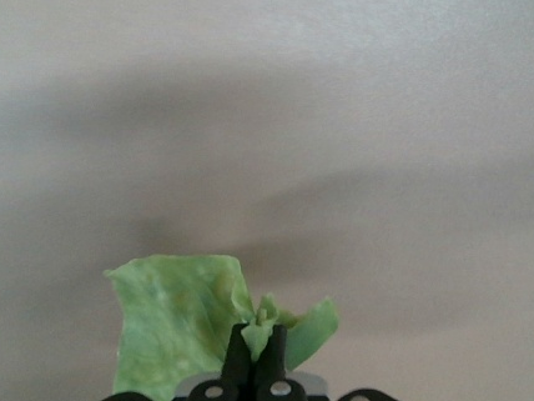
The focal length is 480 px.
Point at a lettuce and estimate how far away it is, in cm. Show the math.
Location: (182, 325)
Edge pixels: (121, 334), (337, 320)
Size in pixels = sqrt((337 - 121)^2 + (334 - 320)^2) = 216 px
Real size ≈ 8.0 cm
Depth = focal length * real size / size in pixels = 480 * 8.0 / 216 = 17.8 cm
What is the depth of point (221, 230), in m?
0.265
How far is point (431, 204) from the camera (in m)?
0.264
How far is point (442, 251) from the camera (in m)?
0.272
